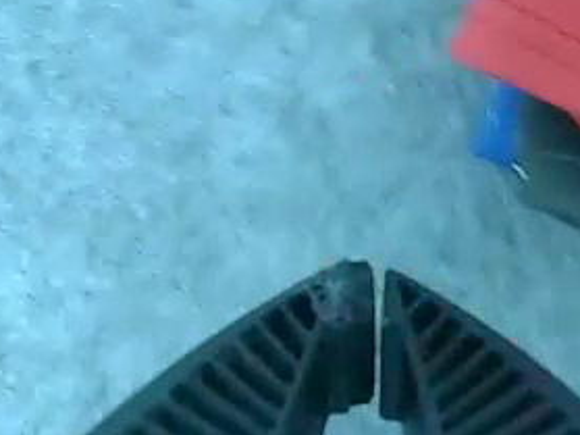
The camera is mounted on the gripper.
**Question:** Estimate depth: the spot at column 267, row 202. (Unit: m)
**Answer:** 0.268

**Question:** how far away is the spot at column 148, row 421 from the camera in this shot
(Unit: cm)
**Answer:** 10.3

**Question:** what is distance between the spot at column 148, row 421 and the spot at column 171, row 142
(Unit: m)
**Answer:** 0.173

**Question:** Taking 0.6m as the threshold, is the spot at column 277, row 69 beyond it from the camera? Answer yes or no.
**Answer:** no

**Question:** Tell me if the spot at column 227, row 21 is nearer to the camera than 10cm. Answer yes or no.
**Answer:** no

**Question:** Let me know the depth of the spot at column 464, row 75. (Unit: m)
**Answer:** 0.260

